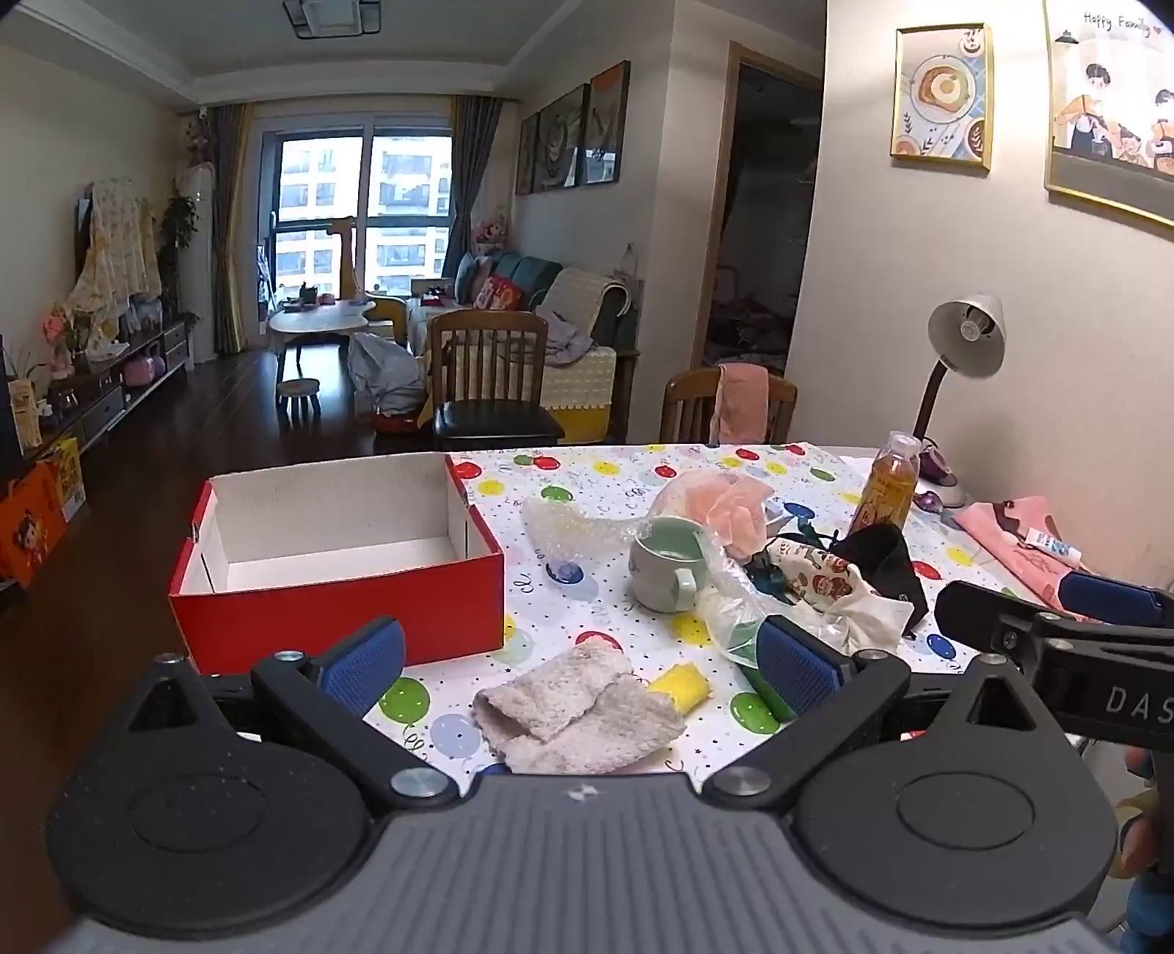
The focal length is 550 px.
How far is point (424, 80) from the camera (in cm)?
332.3
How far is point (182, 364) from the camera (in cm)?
337.4
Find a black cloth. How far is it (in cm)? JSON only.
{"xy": [877, 561], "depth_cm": 58.8}
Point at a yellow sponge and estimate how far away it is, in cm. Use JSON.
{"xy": [680, 686], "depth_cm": 43.4}
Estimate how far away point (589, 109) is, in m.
2.599
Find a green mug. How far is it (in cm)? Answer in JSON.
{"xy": [664, 565], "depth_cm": 51.5}
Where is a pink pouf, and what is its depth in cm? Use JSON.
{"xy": [723, 505], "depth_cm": 58.2}
